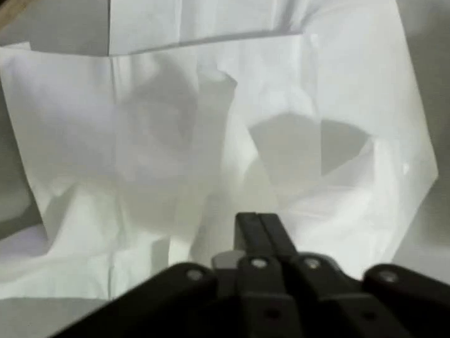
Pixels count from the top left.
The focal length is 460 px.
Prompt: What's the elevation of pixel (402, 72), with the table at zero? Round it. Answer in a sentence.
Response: Relative to the table, the height of pixel (402, 72) is 0 cm.

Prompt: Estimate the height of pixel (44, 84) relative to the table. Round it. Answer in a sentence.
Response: Pixel (44, 84) is 0 cm above the table.

